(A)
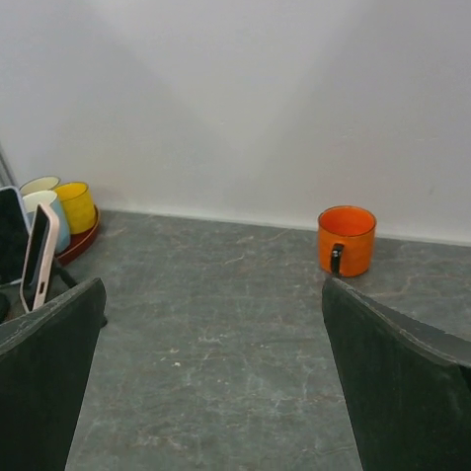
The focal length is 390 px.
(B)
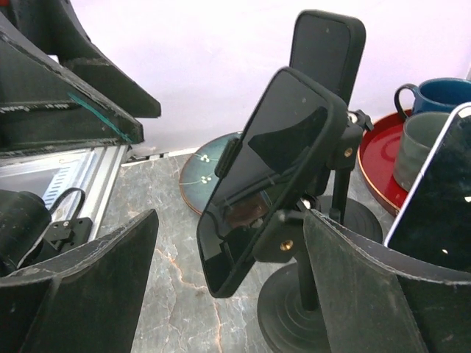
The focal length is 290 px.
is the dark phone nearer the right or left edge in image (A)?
left
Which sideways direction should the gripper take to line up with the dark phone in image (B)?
right
